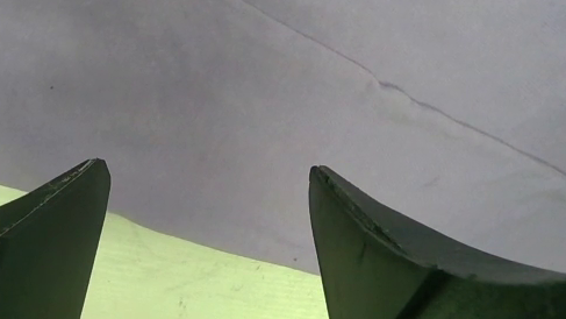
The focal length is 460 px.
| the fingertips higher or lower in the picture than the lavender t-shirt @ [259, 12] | lower |
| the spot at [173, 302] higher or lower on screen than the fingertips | lower |
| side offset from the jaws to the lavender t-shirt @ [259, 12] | 2 centimeters right |
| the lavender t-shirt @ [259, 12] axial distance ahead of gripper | 9 centimeters |
